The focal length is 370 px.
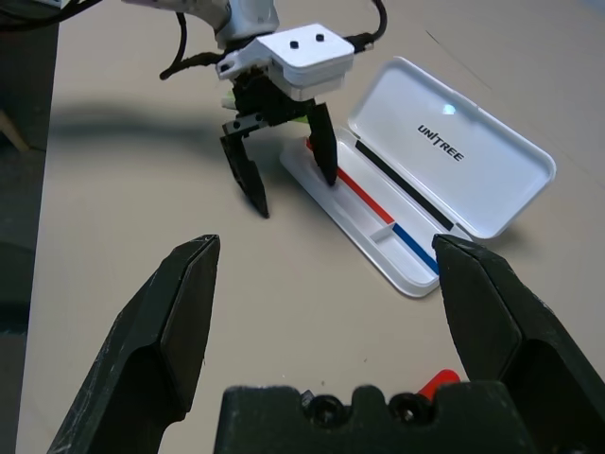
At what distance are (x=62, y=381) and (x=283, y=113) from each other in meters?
0.24

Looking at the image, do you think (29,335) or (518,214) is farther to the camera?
(518,214)

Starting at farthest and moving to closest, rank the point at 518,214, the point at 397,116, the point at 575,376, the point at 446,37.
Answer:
1. the point at 446,37
2. the point at 397,116
3. the point at 518,214
4. the point at 575,376

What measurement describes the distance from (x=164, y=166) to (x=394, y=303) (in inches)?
9.06

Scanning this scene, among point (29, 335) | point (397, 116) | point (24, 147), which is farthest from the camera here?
point (24, 147)

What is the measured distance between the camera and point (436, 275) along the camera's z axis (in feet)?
0.99

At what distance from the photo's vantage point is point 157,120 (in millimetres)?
374

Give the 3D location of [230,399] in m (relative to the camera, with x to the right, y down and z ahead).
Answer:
(-0.011, 0.029, 0.062)

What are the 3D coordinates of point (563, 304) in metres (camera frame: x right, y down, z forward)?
(0.221, 0.065, 0.306)

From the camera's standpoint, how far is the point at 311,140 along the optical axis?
0.34 meters

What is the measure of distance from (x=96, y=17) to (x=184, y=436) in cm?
51.5

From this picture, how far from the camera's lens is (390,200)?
353 millimetres

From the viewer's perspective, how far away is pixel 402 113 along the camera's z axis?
0.36m

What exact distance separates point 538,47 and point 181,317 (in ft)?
2.74

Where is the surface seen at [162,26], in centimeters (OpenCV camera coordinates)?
(-18.1, -26.6, 49.4)

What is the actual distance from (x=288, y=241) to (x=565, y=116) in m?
0.47

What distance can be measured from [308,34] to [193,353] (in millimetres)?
221

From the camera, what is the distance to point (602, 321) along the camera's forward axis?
11.85 inches

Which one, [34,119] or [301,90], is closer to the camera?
[301,90]

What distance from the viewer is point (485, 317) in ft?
0.29

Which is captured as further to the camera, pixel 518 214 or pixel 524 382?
pixel 518 214

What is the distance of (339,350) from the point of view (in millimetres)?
253

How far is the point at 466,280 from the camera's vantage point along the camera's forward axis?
10.1cm
